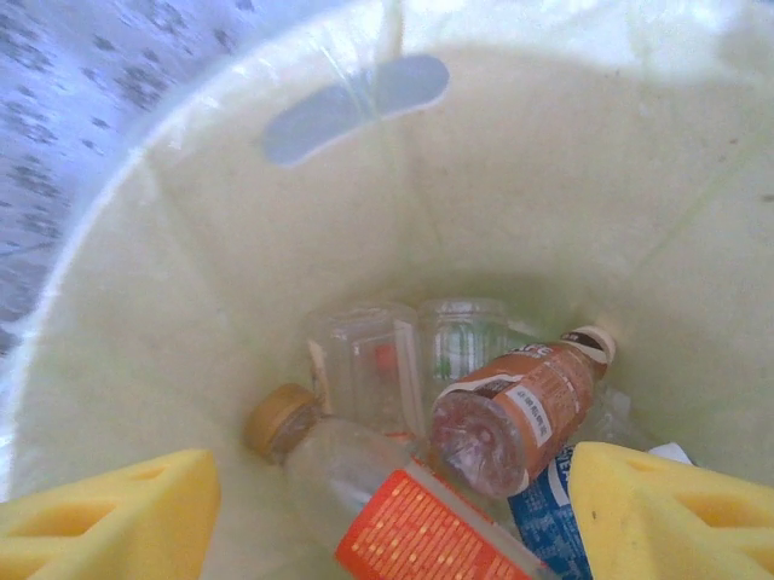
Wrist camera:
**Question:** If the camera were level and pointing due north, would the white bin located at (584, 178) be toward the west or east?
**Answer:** East.

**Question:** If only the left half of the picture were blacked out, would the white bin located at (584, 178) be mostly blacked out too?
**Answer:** No.

